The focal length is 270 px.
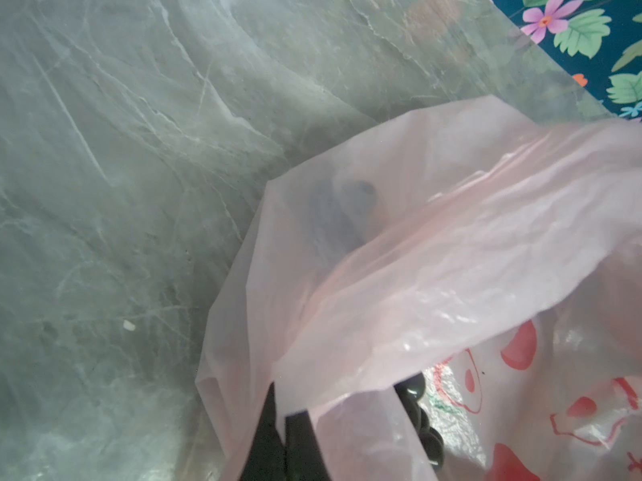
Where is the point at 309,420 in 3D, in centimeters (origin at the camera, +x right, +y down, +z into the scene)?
(-0.4, 4.6, 7.3)

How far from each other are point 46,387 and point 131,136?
11.5 cm

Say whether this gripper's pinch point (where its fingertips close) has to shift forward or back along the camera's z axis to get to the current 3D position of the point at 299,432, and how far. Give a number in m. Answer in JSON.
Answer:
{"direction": "back", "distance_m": 0.024}

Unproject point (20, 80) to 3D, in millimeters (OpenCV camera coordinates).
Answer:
(-142, -71, 110)

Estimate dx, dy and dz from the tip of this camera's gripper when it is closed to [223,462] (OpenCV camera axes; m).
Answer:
(-0.037, 0.053, 0.037)

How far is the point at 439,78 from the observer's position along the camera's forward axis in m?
0.273

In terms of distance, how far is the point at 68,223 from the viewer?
0.112 metres

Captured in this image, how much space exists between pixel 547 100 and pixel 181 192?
451 millimetres

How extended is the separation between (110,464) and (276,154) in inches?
6.69

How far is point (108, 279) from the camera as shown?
117 mm

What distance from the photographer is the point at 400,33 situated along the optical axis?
25.5cm

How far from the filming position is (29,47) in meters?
0.114

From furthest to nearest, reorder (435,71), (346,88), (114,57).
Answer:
(435,71) > (346,88) > (114,57)

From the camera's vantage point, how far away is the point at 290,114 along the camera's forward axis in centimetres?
18.2

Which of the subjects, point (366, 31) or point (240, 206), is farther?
point (366, 31)

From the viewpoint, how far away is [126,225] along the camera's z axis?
0.406 feet

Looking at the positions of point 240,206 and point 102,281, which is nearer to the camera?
point 102,281

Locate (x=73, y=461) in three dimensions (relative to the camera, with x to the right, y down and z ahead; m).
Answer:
(-0.105, 0.088, 0.101)

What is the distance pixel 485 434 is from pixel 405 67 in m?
0.271

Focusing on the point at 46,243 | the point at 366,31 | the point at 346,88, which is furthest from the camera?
the point at 366,31

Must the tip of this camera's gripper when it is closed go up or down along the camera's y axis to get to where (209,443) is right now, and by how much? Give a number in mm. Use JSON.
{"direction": "down", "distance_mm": 44}

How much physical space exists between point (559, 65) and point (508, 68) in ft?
0.457

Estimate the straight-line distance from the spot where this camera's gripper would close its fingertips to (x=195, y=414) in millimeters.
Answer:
67

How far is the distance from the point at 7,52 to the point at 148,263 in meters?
0.113

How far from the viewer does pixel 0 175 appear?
0.334 ft

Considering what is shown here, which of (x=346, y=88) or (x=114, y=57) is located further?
(x=346, y=88)

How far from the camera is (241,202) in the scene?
155 mm
